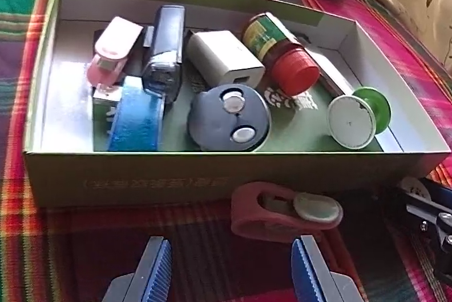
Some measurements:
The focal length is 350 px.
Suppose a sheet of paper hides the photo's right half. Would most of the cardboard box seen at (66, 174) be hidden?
No.

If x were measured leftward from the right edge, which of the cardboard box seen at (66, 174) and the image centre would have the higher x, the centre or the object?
The object.

